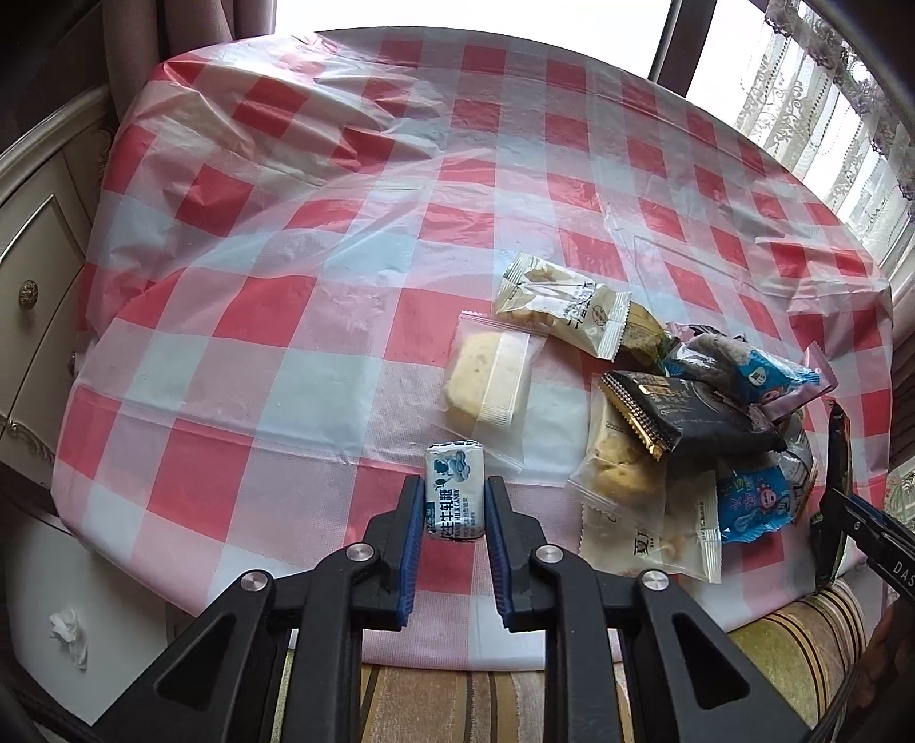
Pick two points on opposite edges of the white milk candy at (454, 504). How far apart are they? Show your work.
Actual size ≈ 3.4 cm
Endpoints: (454, 441), (454, 540)
Size in pixels = 540 − 441 = 99 px
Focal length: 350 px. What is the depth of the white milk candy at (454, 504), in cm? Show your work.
Distance from the camera = focal length × actual size / size in pixels = 350 × 3.4 / 99 = 12.0 cm
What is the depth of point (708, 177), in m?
0.323
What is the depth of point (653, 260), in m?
0.271
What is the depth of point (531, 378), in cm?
18.9
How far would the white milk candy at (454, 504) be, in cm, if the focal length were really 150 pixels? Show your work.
Distance from the camera = focal length × actual size / size in pixels = 150 × 3.4 / 99 = 5.2 cm
